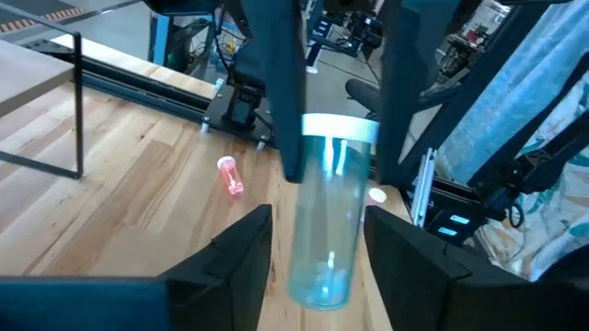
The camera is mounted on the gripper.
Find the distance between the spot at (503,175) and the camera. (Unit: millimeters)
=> roughly 654 mm
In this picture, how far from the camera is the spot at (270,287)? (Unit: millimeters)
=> roughly 348 mm
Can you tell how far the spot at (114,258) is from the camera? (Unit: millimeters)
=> roughly 307 mm
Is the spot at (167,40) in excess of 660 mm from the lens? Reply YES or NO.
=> YES
